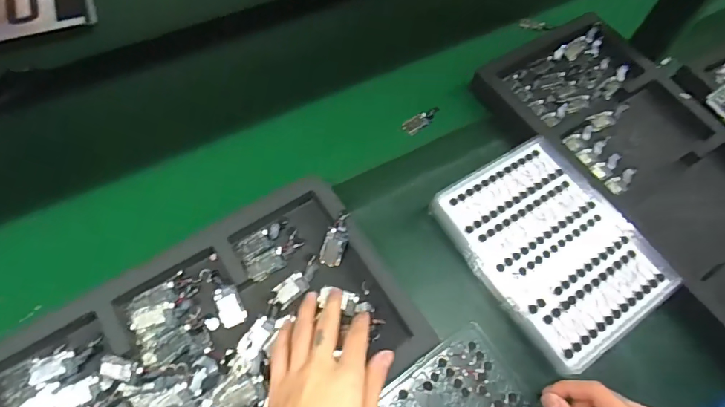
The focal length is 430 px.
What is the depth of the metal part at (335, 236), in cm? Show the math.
Endpoints: (346, 212), (326, 266)
Physical size ~ 5.9 cm
Size in the image = sqrt((346 - 326)**2 + (266 - 212)**2) = 58 px
Depth = focal length * physical size / size in the image = 430 * 5.9 / 58 = 43.7 cm
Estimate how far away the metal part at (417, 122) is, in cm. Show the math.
Endpoints: (403, 130), (438, 107)
Physical size ~ 5.5 cm
Size in the image = sqrt((438 - 403)**2 + (130 - 107)**2) = 42 px
Depth = focal length * physical size / size in the image = 430 * 5.5 / 42 = 56.3 cm
